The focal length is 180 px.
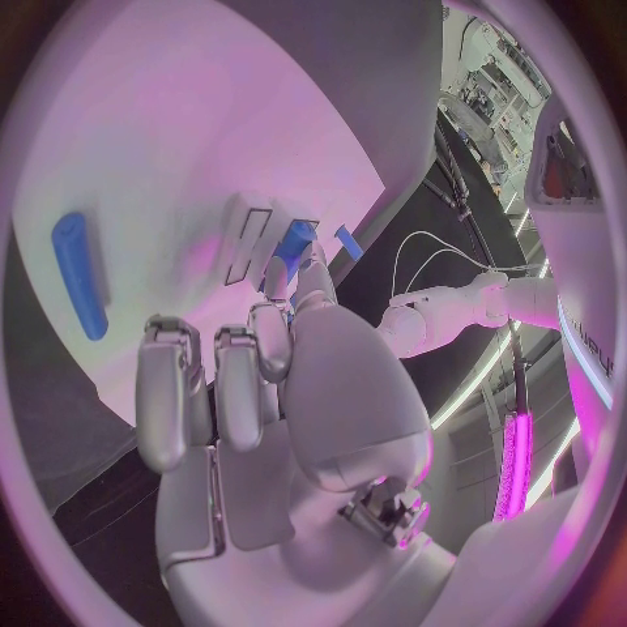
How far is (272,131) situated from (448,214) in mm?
753

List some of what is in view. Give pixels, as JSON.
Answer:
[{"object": "blue cylinder", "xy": [79, 274]}, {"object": "board", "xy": [170, 145]}]

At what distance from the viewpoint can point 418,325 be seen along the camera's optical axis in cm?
30.7

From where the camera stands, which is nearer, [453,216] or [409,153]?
[409,153]

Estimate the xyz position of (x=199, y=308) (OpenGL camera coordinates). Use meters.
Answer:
(-0.092, 0.003, -0.134)

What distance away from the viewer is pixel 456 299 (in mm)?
315

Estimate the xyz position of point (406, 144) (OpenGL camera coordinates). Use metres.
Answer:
(0.150, 0.204, -0.194)

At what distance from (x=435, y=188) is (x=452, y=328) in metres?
0.48

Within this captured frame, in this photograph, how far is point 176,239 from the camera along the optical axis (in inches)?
2.98

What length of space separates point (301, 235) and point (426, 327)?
0.32 meters

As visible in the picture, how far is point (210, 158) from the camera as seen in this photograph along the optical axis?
61 mm

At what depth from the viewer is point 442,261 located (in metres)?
0.58

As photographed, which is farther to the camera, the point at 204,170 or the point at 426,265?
the point at 426,265

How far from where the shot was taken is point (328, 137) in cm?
10.1

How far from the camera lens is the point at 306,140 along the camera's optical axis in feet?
0.30

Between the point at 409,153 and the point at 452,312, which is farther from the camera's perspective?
the point at 452,312

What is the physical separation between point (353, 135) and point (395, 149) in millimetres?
121

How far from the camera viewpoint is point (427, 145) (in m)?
0.27
